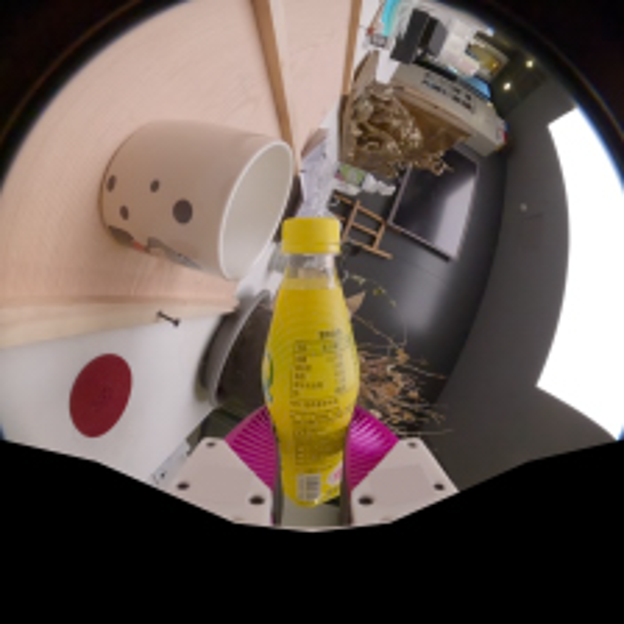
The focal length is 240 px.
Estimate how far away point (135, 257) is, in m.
0.14
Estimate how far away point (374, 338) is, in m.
2.63
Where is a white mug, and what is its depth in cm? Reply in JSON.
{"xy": [210, 199], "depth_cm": 8.2}
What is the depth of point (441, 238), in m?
2.37
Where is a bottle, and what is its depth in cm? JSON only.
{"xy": [310, 366], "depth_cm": 10.3}
